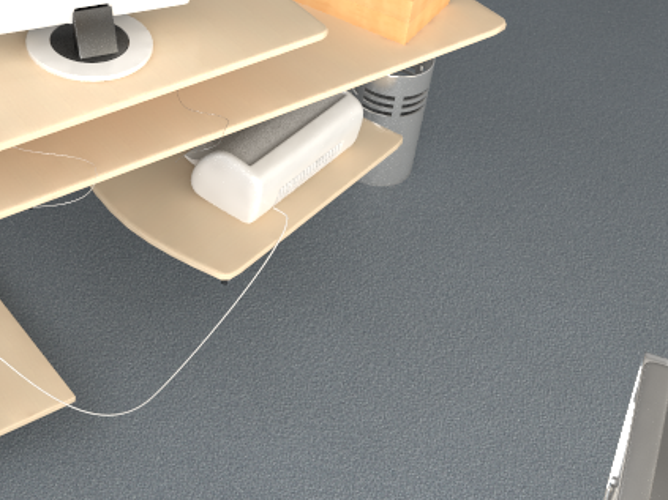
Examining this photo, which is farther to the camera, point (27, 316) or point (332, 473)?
point (27, 316)

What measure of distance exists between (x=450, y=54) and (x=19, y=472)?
2.08 m

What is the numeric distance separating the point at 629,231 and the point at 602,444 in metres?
0.78

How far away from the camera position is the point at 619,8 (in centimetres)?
476

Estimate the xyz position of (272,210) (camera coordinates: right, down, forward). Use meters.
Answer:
(-0.15, -0.09, 3.30)

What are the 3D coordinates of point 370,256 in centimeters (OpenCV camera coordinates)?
(9, 1, 366)

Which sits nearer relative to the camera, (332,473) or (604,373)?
(332,473)

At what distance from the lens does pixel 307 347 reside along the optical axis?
3382 millimetres

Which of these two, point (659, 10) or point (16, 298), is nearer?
point (16, 298)

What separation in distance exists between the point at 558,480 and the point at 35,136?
4.74 ft

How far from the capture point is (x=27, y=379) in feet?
9.31

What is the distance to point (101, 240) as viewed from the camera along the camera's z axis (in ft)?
11.7

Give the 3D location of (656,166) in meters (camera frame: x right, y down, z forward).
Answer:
(0.91, -0.24, 4.12)

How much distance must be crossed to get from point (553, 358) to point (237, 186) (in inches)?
34.8

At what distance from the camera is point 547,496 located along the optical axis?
10.4ft

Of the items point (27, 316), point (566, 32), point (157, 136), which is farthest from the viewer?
point (566, 32)

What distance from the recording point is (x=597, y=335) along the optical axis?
3561 millimetres

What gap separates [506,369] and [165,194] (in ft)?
2.98

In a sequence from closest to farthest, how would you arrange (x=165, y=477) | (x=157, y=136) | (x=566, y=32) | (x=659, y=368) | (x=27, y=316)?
(x=659, y=368) → (x=157, y=136) → (x=165, y=477) → (x=27, y=316) → (x=566, y=32)

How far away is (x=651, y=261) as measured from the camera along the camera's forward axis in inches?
150

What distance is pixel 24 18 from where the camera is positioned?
254cm

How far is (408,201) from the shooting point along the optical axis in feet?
12.6

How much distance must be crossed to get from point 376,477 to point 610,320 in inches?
32.5
